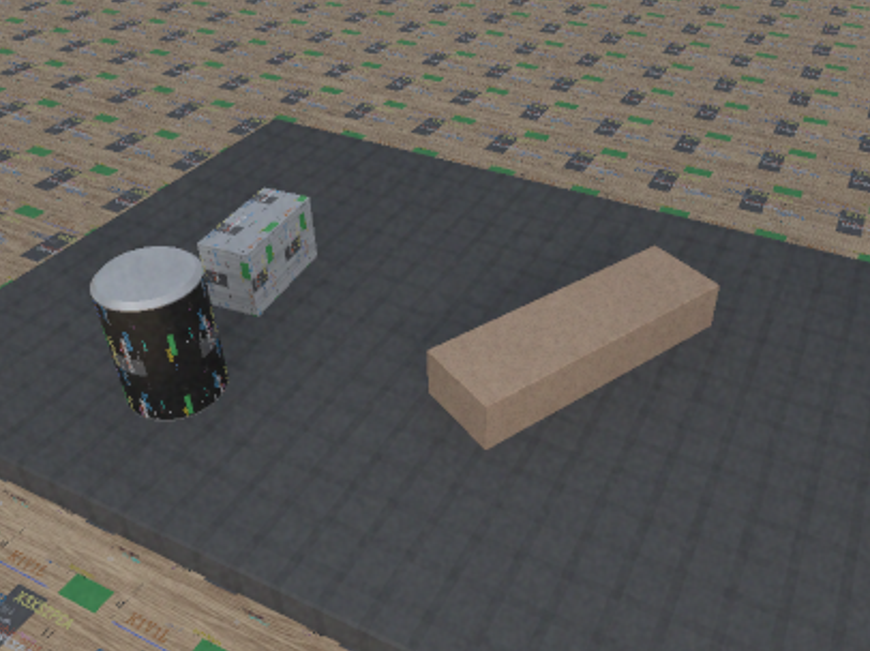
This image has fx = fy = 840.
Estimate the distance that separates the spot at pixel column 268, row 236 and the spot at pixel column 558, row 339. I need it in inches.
10
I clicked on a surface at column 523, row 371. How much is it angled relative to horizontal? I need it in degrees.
1
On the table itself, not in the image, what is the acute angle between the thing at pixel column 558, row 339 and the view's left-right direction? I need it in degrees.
34
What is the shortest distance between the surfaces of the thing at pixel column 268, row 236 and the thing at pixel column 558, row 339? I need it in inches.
7
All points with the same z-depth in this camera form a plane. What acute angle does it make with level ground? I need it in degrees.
51
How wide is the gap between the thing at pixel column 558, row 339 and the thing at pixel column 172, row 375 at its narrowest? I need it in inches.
6
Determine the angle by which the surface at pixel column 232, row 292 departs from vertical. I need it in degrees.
0
